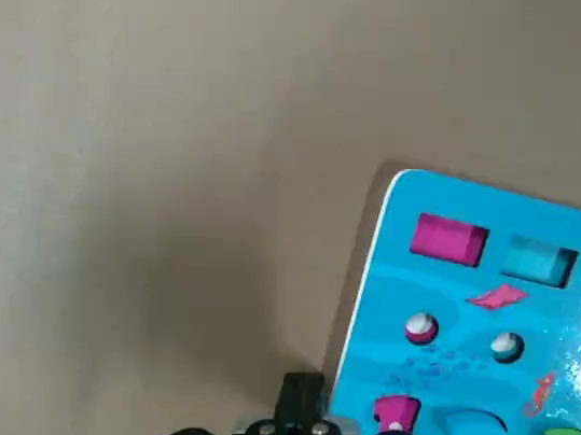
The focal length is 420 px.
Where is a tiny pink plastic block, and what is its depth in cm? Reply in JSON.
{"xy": [440, 238], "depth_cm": 14.1}
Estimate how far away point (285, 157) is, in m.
0.139
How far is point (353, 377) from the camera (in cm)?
14.8
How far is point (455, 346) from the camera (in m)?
0.148
